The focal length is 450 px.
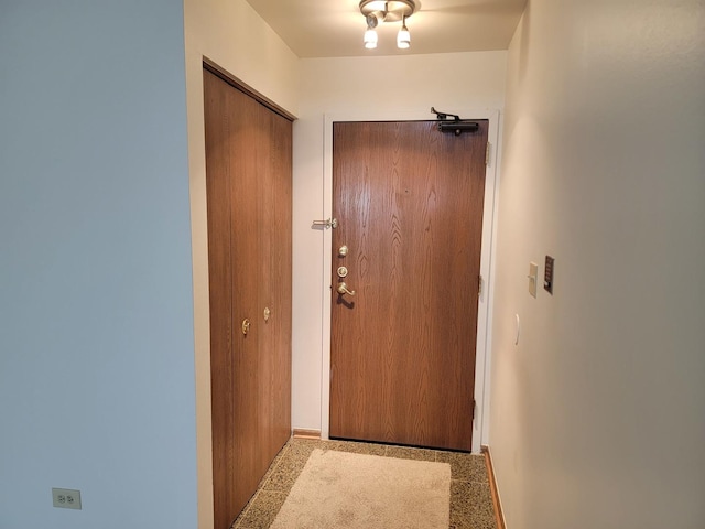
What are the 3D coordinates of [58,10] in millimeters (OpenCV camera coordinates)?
(-995, -860, 1514)

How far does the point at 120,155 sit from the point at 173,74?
0.34 metres

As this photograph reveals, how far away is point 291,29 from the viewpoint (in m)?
2.21

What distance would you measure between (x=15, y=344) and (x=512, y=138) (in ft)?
7.55

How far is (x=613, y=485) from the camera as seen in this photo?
813 mm

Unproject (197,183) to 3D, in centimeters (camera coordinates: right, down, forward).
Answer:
(-54, -28, 156)

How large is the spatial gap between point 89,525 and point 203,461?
0.53 metres

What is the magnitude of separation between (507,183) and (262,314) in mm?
1423

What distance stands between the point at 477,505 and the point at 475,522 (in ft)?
0.44

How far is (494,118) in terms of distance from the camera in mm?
2492

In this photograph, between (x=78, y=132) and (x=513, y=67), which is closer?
(x=78, y=132)

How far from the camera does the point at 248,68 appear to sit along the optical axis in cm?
193

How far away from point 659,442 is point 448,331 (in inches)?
79.9

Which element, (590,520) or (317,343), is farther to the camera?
(317,343)

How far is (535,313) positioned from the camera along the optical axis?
1.51 metres

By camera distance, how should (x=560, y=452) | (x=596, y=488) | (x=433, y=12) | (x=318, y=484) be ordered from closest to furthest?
(x=596, y=488) → (x=560, y=452) → (x=433, y=12) → (x=318, y=484)

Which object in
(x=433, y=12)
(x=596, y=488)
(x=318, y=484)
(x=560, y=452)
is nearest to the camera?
(x=596, y=488)

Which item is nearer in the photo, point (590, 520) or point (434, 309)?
point (590, 520)

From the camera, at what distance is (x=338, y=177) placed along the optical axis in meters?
2.68

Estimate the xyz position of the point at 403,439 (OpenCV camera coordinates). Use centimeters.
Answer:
(32, 109, 279)

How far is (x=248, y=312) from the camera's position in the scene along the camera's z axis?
2115mm

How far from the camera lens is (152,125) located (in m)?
1.51

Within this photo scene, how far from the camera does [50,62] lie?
154cm
